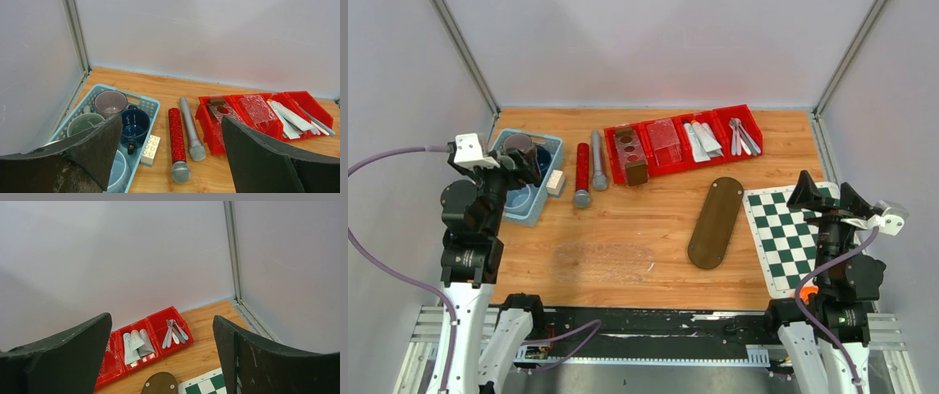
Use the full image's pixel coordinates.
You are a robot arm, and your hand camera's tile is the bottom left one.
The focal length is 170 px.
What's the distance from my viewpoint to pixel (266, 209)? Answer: Depth: 43.5 centimetres.
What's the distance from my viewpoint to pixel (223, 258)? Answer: Depth: 71.8 centimetres.
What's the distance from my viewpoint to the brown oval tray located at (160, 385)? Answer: Depth: 47.5 centimetres.
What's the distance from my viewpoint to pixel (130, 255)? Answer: Depth: 68.5 centimetres.
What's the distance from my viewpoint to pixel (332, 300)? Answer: Depth: 32.5 centimetres.
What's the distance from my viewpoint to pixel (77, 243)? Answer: Depth: 64.8 centimetres.
